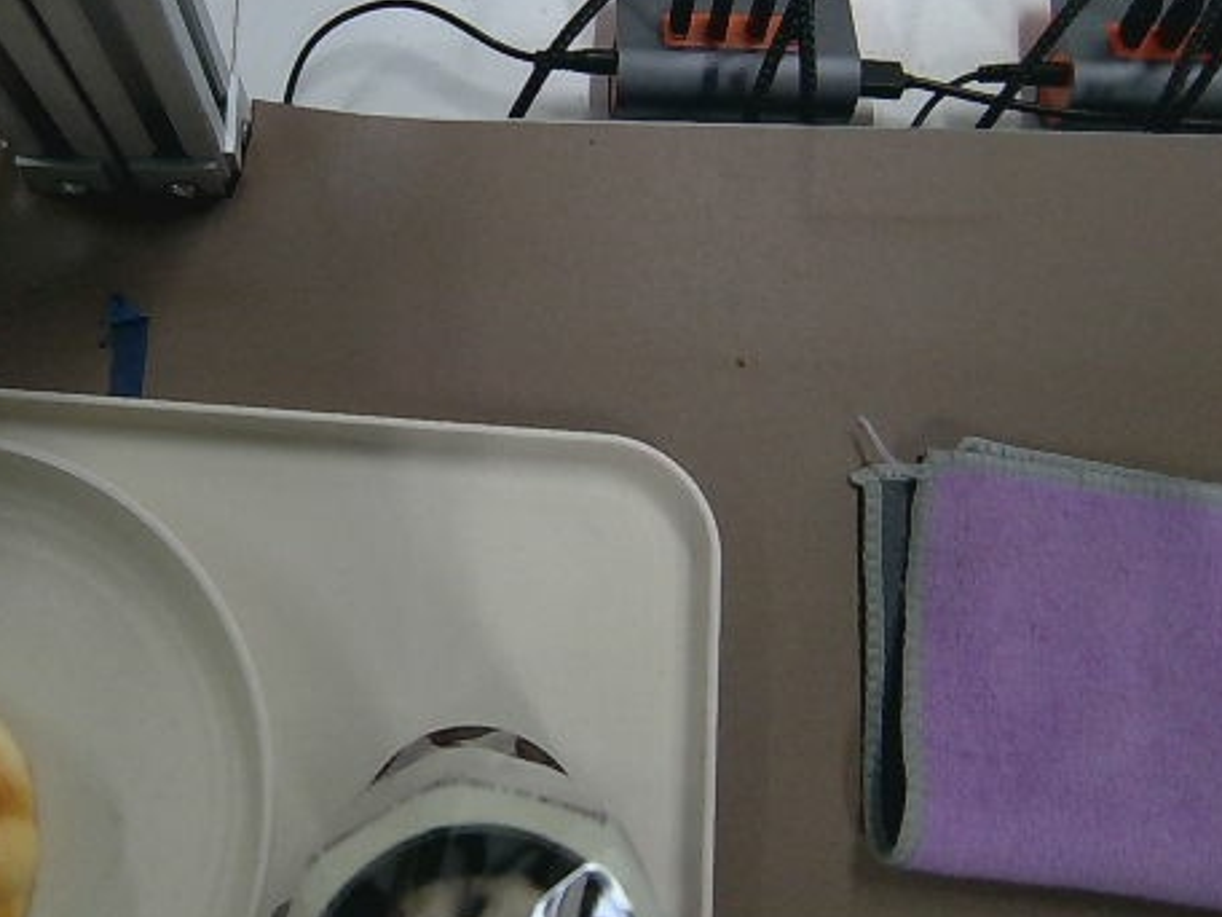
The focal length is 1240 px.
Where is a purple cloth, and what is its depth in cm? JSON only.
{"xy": [1086, 682], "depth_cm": 34.1}
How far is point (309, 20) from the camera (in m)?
0.516
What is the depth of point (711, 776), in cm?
33.8
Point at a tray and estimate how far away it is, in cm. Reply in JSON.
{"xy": [467, 548], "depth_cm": 36.1}
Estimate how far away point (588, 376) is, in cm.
37.5
